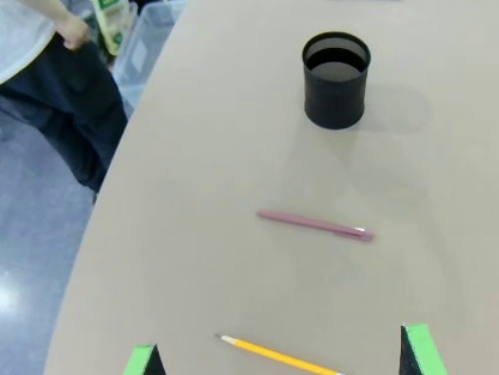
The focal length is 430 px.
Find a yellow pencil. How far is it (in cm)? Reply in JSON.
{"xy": [232, 342], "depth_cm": 46.7}
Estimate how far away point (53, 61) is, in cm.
90.5
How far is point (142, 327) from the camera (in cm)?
48.8
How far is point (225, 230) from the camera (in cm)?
52.3
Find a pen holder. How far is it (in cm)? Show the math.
Location: (336, 58)
Opposite edges: (305, 80), (365, 80)
Size in the image = 365 - 305 = 60 px
Real size: about 7.1 cm
Distance from the camera = focal length * real size / size in the image = 430 * 7.1 / 60 = 50.9 cm
